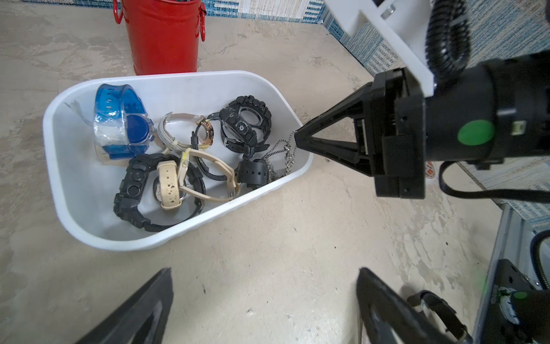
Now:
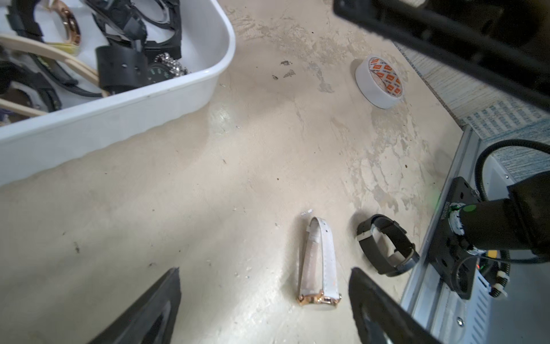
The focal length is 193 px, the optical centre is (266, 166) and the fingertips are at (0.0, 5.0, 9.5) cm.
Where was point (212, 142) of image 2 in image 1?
[286, 212]
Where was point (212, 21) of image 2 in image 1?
[290, 124]
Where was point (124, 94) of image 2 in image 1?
[258, 190]
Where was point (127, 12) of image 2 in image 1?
[252, 133]
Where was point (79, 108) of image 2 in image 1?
[238, 200]
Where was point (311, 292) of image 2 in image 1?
out of view
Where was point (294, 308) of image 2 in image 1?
out of view
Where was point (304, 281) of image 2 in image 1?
out of view
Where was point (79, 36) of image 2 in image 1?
[212, 139]
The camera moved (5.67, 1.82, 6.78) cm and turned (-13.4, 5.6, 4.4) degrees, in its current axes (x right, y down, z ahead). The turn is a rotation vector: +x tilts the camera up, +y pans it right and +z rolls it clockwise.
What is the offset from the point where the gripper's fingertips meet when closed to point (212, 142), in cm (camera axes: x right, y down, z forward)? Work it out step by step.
Same point in image 1: (286, 212)
Lens distortion: small
With the camera's turn undone = (286, 212) rotated by (13.4, -5.6, -4.4) degrees = (268, 165)
Shift in x = 268 - 212 = 56 px
Pixels from centre = 268 - 266 = 2 px
Depth = (focal length * move right - pixels from centre * move ahead) / shift = (193 * 5.67 - 2 * 6.78) / 56 = (1094.31 - 13.56) / 56 = 1080.75 / 56 = 19.3 cm
Right of the camera = (x - centre x) * depth / focal length = (212 - 266) * 19.3 / 193 = -5.4 cm
Down from the camera = (y - centre y) * depth / focal length = (142 - 166) * 19.3 / 193 = -2.4 cm
Offset = (right, down, depth) - fingertips = (-5.4, -2.4, 19.3) - (0.0, 5.0, 9.5) = (-5.4, -7.4, 9.8) cm
If I closed now, would that point be between the fingertips? no
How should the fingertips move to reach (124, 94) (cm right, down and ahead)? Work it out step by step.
Same point in image 1: (258, 190)
Lens distortion: small
With the camera's turn undone = (258, 190) rotated by (13.4, -5.6, -4.4) degrees = (239, 146)
Shift in x = 239 - 124 = 115 px
Pixels from centre = 239 - 266 = -27 px
Depth = (focal length * move right - pixels from centre * move ahead) / shift = (193 * 5.67 - (-27) * 6.78) / 115 = (1094.31 - (-183.06)) / 115 = 1277.37 / 115 = 11.1 cm
Right of the camera ~ -8.2 cm
Down from the camera ~ -3.9 cm
Offset = (right, down, depth) - fingertips = (-8.2, -3.9, 11.1) - (0.0, 5.0, 9.5) = (-8.2, -8.9, 1.6) cm
If I closed now, would that point be between the fingertips? no
